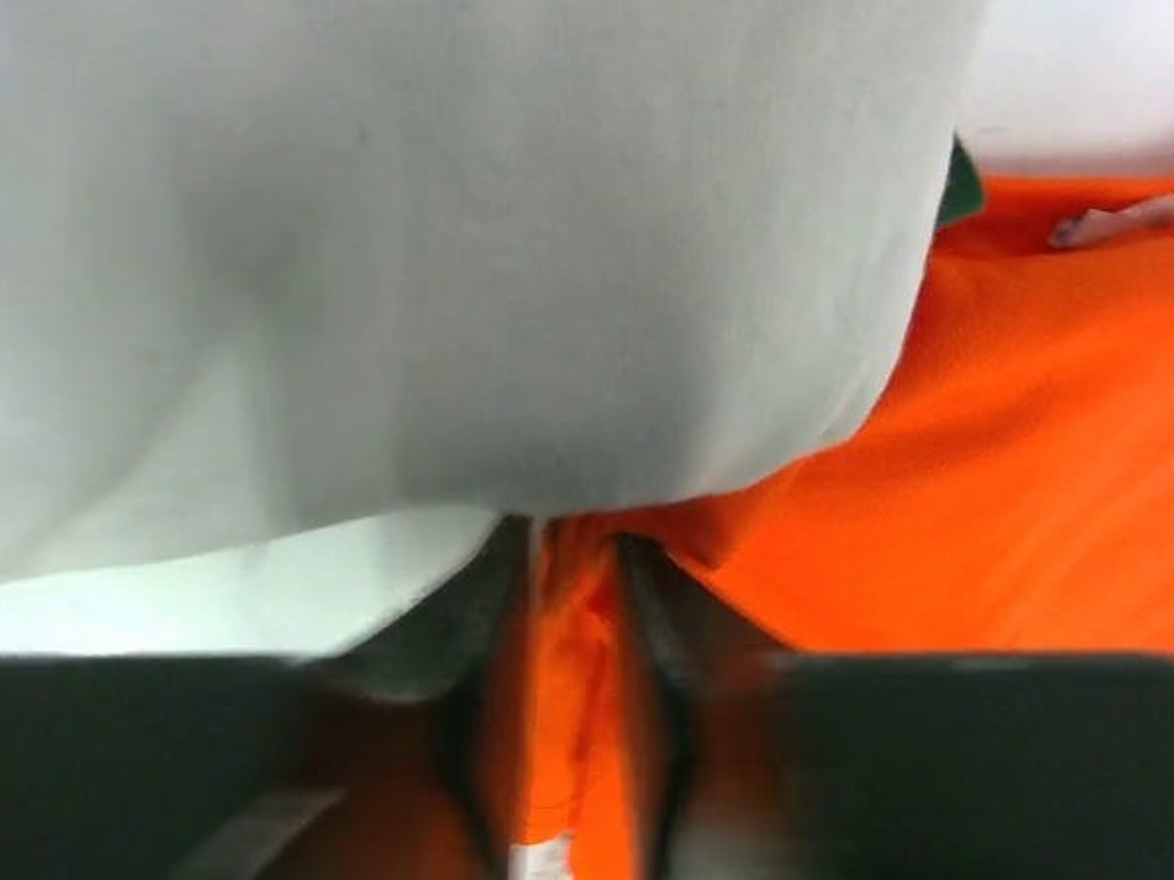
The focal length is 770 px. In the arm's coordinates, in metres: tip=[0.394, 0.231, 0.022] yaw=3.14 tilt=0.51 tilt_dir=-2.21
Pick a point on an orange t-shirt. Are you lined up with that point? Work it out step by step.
Orange t-shirt: pixel (1023, 496)
Spot straight below the gripper: (572, 516)
Offset right in the image: about 0.096 m
Offset up in the image: about -0.005 m (measured in the arm's xy plane; from this camera angle, the point appears above the landing spot)
Image right, in the arm's axes = (cos(yaw), sin(yaw)) = (cos(3.14), sin(3.14)) = (-1.000, 0.002)
Image up, in the arm's axes = (-sin(yaw), cos(yaw)) = (-0.002, -1.000)
Move = offset right * image right + offset up * image up = 0.096 * (-1.000, 0.002) + (-0.005) * (-0.002, -1.000) = (-0.096, 0.005) m
Target = tip + move = (0.394, 0.231) + (-0.096, 0.005) = (0.298, 0.236) m
Distance to move = sqrt((-0.096)^2 + 0.005^2) = 0.096 m
Lined up (within 0.02 m)? 0.096 >= 0.02, so no
